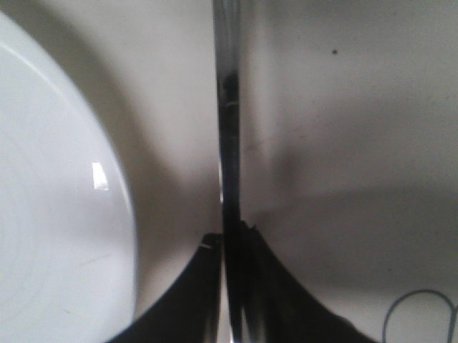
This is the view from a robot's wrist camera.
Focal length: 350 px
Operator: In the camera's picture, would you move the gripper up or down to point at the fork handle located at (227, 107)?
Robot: Up
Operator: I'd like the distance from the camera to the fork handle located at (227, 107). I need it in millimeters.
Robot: About 121 millimeters
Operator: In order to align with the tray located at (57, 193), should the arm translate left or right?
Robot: Left
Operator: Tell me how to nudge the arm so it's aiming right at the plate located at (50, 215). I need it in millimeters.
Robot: 70 millimeters to the left / 5 millimeters up
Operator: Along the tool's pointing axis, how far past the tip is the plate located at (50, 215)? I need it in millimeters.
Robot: About 21 millimeters
